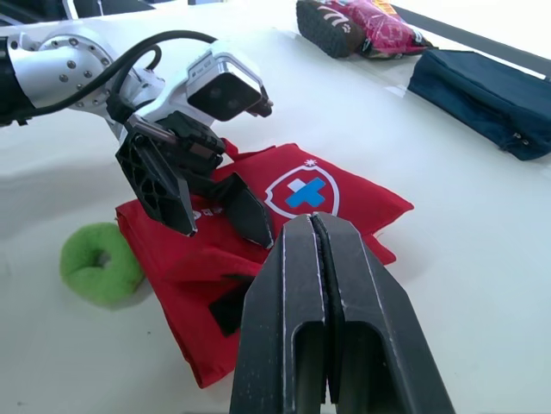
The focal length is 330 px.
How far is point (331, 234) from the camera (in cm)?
7.7
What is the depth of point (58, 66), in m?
0.256
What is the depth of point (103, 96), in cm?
27.0
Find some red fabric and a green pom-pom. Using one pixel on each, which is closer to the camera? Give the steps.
Red fabric: at (184, 267), depth ≈ 21.4 cm
Green pom-pom: at (100, 267), depth ≈ 25.7 cm
Comparison: 21.4 < 25.7
Answer: red fabric
